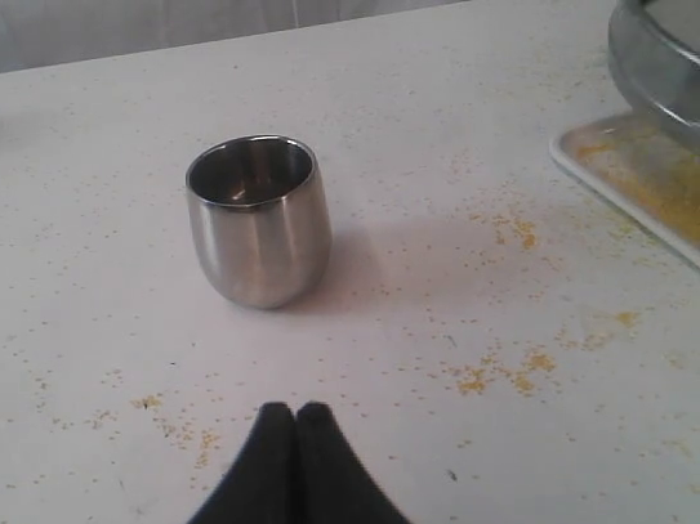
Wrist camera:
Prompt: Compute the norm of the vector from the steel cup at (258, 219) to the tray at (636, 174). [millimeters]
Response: ~255 mm

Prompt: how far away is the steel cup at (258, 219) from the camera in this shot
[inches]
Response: ~12.0 in

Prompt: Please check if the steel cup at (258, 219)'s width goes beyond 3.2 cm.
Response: yes

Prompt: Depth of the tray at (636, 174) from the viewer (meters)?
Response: ~0.402 m

